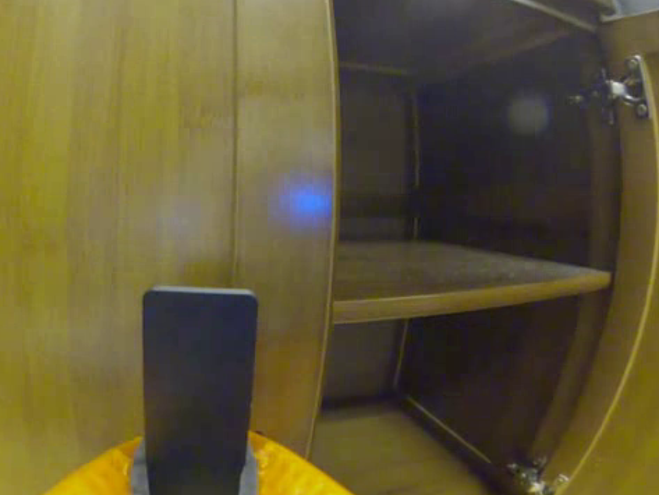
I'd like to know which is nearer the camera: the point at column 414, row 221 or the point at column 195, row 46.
The point at column 195, row 46.

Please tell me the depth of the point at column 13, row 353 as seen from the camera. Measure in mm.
138 millimetres.

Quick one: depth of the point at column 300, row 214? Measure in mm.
147 millimetres.

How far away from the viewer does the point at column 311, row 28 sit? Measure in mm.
140 millimetres.

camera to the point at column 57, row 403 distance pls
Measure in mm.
144 millimetres.

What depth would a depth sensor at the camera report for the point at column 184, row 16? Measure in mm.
132 millimetres.

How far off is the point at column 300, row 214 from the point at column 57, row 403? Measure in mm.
127 millimetres.

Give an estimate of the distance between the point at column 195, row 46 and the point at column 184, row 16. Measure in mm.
15 millimetres.

